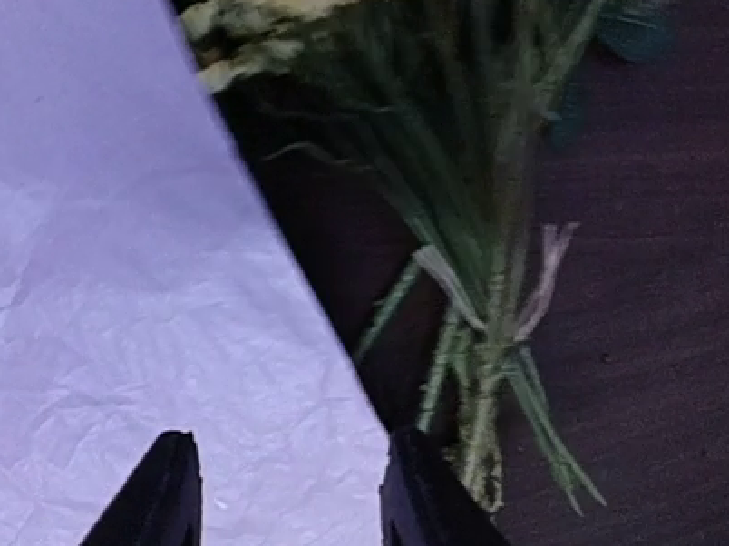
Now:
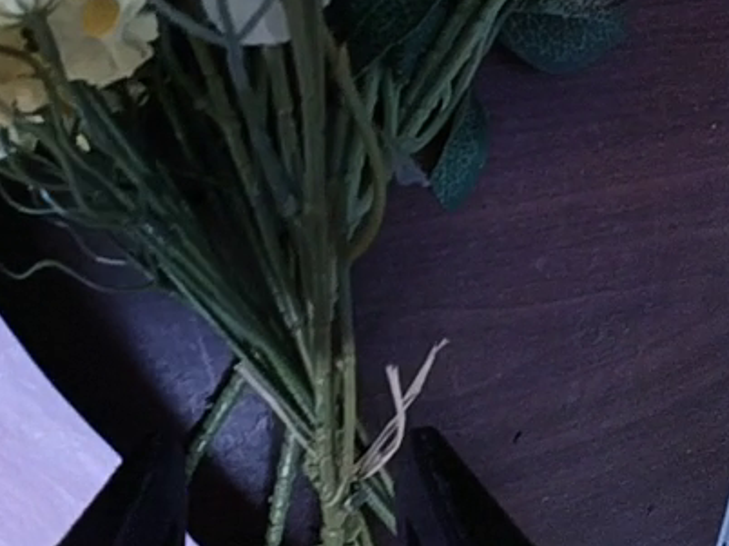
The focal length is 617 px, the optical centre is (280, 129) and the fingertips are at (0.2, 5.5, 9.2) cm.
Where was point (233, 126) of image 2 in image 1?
[449, 50]
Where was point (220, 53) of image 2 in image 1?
out of view
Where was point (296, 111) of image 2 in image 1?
[502, 39]
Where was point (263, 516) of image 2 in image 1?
[415, 401]
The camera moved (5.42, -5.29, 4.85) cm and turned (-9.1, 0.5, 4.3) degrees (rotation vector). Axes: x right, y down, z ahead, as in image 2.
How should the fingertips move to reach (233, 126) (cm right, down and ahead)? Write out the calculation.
In image 1: (449, 50)
Lens distortion: small
Without the rotation = (449, 50) rotated by (9.1, -0.5, -4.3) degrees = (439, -65)
Disparity in x = 439 − 233 = 206 px
Pixels from centre = 439 − 280 = 159 px
Depth = (focal length × move right − pixels from centre × move ahead) ÷ disparity = (617 × 5.42 − 159 × 4.85) ÷ 206 = (3344.14 − 771.15) ÷ 206 = 2572.99 ÷ 206 = 12.5 cm
Right of the camera = (x − centre x) × depth ÷ focal length = (233 − 280) × 12.5 ÷ 617 = -1.0 cm
Down from the camera = (y − centre y) × depth ÷ focal length = (126 − 129) × 12.5 ÷ 617 = -0.1 cm
Offset = (right, down, depth) − fingertips = (-1.0, -0.1, 12.5) − (0.2, 5.5, 9.2) = (-1.2, -5.6, 3.3) cm
Between the fingers? no
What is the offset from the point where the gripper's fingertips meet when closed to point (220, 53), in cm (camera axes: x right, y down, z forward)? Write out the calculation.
In image 1: out of view, so can't triangulate
Depth by eye ≈ 11.5 cm
Right of the camera = (x − centre x) × depth ÷ focal length = (220 − 280) × 11.5 ÷ 617 = -1.1 cm
Down from the camera = (y − centre y) × depth ÷ focal length = (53 − 129) × 11.5 ÷ 617 = -1.4 cm
Offset = (right, down, depth) − fingertips = (-1.1, -1.4, 11.5) − (0.2, 5.5, 9.2) = (-1.3, -6.9, 2.3) cm
Between the fingers? no
